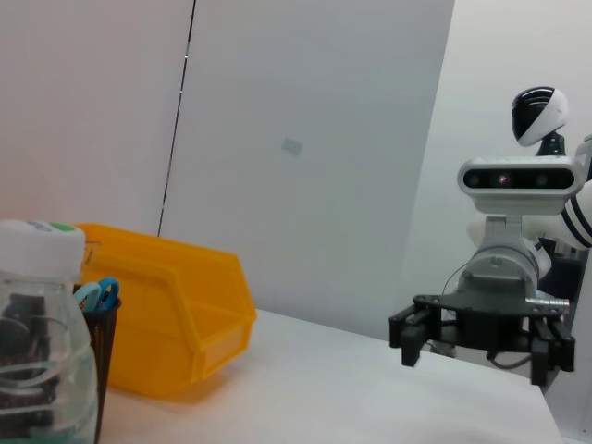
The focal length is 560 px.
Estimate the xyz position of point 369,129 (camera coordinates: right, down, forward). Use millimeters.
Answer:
(121, -146, 859)

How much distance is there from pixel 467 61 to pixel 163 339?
2272mm

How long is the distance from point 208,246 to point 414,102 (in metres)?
0.393

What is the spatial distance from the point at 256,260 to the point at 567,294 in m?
1.443

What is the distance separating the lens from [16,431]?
0.200 meters

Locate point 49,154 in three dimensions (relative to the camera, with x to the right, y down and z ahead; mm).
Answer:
(-271, -79, 642)

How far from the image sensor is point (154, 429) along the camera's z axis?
0.441 m

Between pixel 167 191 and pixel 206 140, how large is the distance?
0.351 feet

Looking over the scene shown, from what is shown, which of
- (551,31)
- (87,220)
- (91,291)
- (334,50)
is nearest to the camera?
(91,291)

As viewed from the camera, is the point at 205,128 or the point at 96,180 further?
the point at 205,128

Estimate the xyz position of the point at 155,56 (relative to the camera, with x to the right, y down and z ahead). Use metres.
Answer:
(-0.192, -0.241, 0.814)

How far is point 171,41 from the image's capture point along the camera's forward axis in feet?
2.769

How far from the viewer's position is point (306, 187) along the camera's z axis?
2.895ft

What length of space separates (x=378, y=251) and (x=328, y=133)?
0.198m

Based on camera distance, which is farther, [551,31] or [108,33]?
[551,31]

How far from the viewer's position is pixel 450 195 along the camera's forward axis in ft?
8.017

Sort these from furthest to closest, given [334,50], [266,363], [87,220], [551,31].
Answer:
[551,31]
[334,50]
[87,220]
[266,363]

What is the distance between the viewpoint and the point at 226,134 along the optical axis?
0.897m

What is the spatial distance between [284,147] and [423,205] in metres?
1.711

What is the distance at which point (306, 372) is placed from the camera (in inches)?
24.99

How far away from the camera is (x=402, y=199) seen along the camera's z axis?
2.815 feet

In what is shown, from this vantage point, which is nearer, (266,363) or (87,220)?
(266,363)

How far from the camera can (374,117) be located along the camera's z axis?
85.6 cm
